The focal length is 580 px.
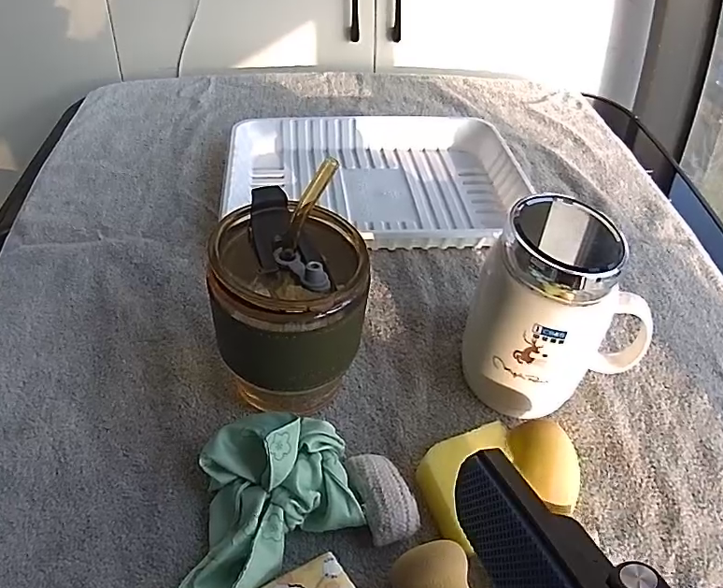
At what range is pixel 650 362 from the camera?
1.351 feet

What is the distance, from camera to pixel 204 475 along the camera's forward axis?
12.44 inches

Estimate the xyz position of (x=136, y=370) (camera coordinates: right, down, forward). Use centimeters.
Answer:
(-15.1, 5.3, 36.9)

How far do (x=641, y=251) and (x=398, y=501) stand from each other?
356 millimetres

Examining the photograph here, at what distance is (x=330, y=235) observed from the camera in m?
0.33

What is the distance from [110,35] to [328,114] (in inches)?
14.65

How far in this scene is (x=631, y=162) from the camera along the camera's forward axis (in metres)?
0.63

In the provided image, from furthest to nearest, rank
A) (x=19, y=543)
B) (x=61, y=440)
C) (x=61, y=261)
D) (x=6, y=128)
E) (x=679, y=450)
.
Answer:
(x=6, y=128), (x=61, y=261), (x=679, y=450), (x=61, y=440), (x=19, y=543)

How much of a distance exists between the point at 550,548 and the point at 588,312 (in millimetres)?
245

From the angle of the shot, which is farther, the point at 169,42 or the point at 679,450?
the point at 169,42

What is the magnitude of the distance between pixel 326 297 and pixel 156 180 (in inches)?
13.04

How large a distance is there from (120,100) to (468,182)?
0.45 meters

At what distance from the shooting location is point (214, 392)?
0.37m

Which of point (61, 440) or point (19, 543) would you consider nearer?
point (19, 543)

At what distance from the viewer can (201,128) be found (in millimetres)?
614

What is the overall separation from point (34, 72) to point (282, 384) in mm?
739

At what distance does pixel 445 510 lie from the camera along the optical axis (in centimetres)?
29.7

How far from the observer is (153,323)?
1.328 feet

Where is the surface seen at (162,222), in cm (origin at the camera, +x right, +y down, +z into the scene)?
(-17.5, -6.5, 48.7)

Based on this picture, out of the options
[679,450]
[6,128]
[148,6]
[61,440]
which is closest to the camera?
[61,440]

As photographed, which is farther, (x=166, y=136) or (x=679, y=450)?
(x=166, y=136)

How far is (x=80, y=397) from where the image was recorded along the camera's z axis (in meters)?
0.35

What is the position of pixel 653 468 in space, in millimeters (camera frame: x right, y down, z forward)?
(205, 114, 344)
